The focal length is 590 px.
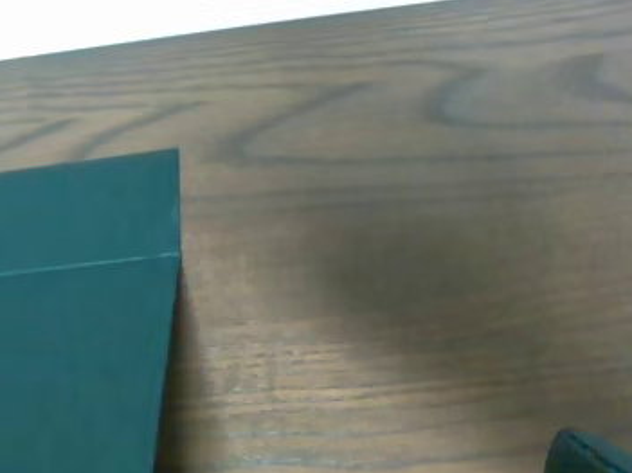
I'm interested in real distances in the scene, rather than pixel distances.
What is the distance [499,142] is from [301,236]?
0.136 meters

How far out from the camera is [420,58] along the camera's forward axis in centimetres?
40.6

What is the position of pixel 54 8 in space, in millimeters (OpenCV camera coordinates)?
(-190, -166, 411)

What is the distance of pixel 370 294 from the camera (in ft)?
1.097

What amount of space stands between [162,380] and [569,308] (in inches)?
8.61

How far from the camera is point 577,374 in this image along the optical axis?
0.313m

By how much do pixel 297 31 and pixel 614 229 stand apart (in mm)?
240

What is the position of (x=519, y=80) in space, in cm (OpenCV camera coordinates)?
(12.9, -10.0, 39.5)

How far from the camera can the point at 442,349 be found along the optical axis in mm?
320

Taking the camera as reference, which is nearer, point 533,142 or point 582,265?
point 582,265

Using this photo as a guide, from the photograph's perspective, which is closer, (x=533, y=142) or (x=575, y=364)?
(x=575, y=364)

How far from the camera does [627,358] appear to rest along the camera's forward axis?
0.316 meters

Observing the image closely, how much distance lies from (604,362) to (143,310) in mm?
243

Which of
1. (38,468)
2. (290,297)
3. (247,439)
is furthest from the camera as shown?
(290,297)

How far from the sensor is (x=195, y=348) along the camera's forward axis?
322mm

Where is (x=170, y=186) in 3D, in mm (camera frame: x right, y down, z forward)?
(-93, -32, 366)

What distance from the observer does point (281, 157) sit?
1.230 feet

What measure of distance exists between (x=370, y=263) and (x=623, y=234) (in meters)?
0.142

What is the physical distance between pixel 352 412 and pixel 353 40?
253 mm

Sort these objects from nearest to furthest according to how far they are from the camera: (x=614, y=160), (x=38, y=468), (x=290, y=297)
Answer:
(x=38, y=468) → (x=290, y=297) → (x=614, y=160)

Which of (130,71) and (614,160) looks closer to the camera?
(614,160)

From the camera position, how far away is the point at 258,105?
15.47 inches

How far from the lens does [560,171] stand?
14.38 inches
